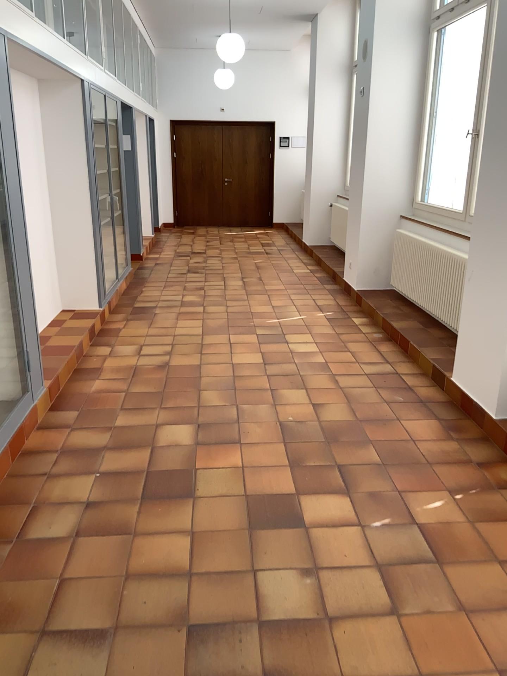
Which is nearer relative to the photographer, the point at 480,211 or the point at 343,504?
the point at 343,504

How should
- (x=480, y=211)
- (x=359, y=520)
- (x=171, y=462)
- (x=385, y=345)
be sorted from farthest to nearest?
(x=385, y=345) → (x=480, y=211) → (x=171, y=462) → (x=359, y=520)

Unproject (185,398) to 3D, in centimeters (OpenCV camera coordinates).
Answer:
(-45, 45, 373)

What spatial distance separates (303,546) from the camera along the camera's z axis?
2.36m

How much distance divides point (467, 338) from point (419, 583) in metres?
1.90

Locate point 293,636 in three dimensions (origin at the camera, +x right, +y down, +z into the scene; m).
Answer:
(0.14, 1.04, 1.92)

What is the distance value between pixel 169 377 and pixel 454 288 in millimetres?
2273

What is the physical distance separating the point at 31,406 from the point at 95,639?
5.50 feet

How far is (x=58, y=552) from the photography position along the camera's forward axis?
2.31m

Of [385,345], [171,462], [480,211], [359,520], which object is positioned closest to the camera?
[359,520]

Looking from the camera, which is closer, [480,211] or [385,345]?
[480,211]

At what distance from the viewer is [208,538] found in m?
2.40

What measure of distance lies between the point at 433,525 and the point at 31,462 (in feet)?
6.63

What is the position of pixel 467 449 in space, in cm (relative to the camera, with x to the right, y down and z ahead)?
(121, 66, 317)

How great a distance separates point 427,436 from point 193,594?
1774mm

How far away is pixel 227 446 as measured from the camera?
314 centimetres

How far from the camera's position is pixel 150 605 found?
2.04 meters

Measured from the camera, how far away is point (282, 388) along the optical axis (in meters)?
3.91

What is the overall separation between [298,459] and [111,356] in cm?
200

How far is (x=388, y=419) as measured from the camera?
3484 millimetres

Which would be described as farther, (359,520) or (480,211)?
(480,211)

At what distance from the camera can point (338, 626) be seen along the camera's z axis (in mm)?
1972

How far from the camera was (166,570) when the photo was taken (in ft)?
7.25
